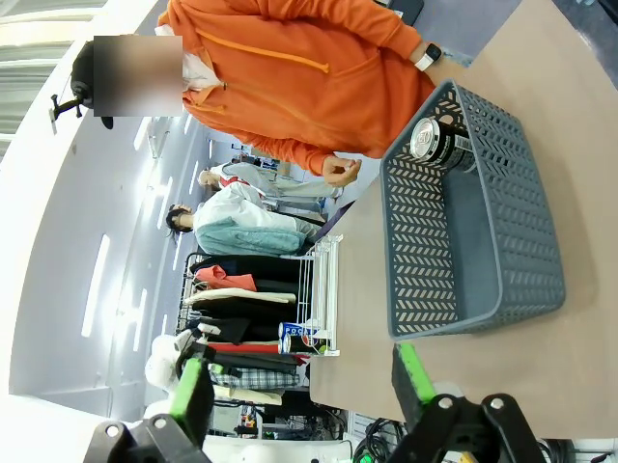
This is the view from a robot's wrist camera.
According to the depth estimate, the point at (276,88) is 68.0 centimeters from the camera.
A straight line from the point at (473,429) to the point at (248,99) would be 74.8 centimeters long.
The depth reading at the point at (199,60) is 64.3 centimeters.
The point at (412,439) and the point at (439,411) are 1.3 centimeters apart.
